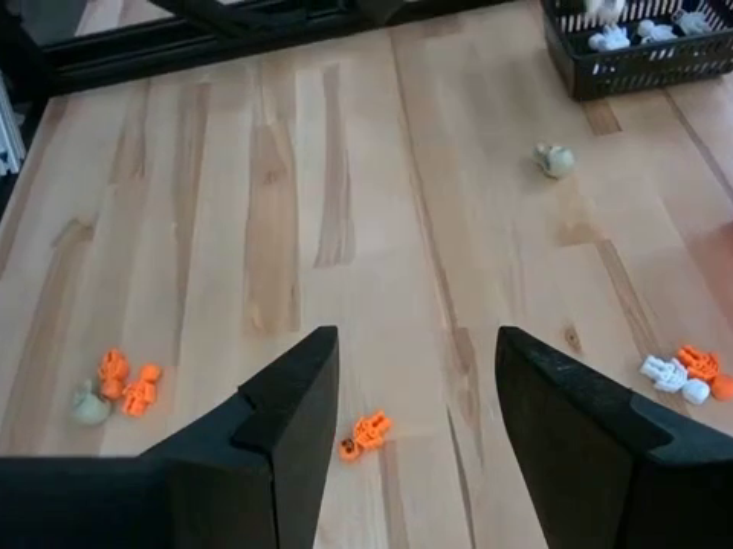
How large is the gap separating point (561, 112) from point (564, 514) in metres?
0.392

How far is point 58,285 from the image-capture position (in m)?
0.400

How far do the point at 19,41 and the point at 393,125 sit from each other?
38.7 cm

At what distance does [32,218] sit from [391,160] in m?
0.324

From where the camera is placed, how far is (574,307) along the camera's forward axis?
1.029 ft

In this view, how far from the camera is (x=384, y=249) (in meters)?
0.364

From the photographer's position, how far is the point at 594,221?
34.4 cm

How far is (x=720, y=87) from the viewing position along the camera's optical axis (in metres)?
0.389

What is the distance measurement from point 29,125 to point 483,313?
505mm

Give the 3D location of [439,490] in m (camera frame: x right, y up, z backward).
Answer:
(0.040, -0.119, -0.272)

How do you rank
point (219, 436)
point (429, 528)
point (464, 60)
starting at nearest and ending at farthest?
point (219, 436) < point (429, 528) < point (464, 60)

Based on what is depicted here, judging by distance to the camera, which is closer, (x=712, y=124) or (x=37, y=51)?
(x=712, y=124)

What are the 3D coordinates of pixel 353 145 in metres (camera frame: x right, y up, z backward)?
(-0.011, 0.111, -0.426)

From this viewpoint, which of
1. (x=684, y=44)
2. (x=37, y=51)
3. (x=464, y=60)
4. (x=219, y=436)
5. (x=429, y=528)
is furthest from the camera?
(x=37, y=51)

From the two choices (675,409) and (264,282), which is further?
(264,282)

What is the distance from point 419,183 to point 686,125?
0.212 m

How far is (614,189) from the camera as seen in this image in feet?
1.165

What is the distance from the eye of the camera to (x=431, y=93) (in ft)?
1.454

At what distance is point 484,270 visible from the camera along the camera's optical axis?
0.339 metres

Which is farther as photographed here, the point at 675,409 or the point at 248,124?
the point at 248,124

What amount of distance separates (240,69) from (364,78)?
0.137 metres

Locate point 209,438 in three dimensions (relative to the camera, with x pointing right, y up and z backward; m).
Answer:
(-0.019, -0.020, -0.062)

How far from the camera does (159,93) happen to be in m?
0.517
